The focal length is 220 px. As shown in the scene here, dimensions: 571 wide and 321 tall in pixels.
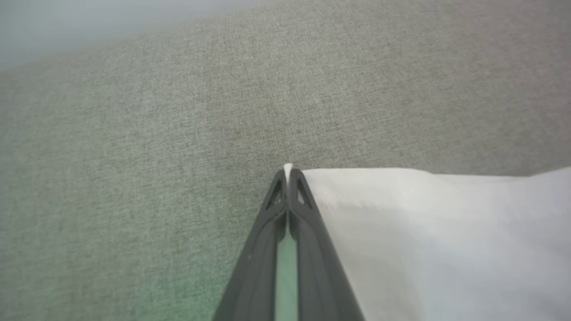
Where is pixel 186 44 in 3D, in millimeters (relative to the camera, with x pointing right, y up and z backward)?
(-52, 67, -114)

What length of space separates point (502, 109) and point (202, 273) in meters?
0.151

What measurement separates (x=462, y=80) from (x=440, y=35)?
2.8 centimetres

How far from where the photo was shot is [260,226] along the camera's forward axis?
74 mm

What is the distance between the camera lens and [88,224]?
0.087 meters

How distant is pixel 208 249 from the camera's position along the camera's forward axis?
84 millimetres

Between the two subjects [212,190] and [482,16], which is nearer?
[212,190]

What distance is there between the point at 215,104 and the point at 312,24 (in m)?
0.067

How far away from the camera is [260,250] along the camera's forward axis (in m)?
0.065

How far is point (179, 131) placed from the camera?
0.323ft

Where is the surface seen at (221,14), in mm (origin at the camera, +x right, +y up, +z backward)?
(-35, 85, -117)

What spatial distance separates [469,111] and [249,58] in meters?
0.108

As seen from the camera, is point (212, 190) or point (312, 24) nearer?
point (212, 190)

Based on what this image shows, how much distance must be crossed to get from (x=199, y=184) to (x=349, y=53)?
0.310 feet

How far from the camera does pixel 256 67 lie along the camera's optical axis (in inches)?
4.21

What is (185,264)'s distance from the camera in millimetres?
83

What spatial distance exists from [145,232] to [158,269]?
0.051 ft

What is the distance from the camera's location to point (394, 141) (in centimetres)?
9.3

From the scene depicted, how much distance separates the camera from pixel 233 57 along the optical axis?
109 millimetres

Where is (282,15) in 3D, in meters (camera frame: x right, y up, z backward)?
(-0.001, 0.083, -0.115)
